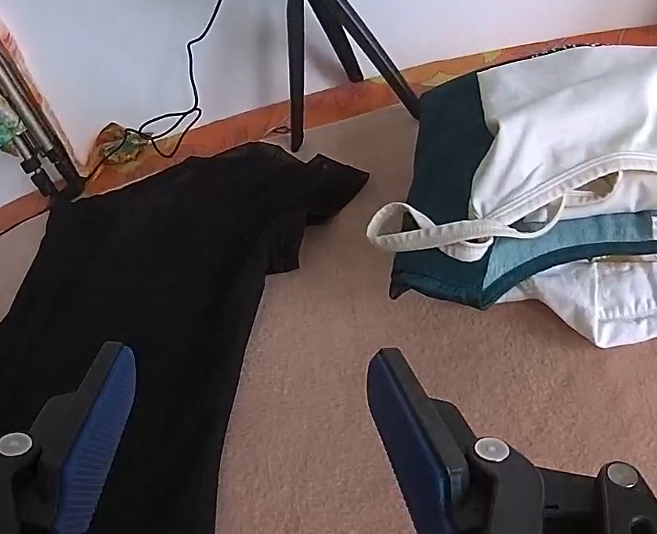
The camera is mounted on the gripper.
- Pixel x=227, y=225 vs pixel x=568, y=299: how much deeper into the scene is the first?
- Approx. 160 mm.
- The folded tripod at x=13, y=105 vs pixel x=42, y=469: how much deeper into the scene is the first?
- Approx. 446 mm.
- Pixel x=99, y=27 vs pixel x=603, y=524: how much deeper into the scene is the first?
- Approx. 426 mm.
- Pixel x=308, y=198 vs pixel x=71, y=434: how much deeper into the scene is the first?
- Approx. 302 mm.
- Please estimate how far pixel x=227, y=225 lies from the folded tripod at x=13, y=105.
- Approx. 387 mm.
